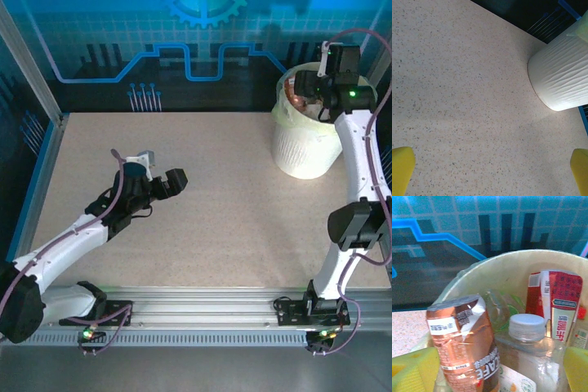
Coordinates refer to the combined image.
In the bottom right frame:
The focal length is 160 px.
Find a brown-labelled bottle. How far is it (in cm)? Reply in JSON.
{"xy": [465, 347], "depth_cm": 13.9}
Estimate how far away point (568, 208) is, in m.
0.29
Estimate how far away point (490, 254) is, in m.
0.37
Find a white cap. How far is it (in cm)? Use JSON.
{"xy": [527, 324], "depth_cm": 16.4}
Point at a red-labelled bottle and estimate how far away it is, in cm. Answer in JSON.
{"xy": [559, 306], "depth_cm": 20.0}
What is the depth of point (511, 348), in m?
0.16
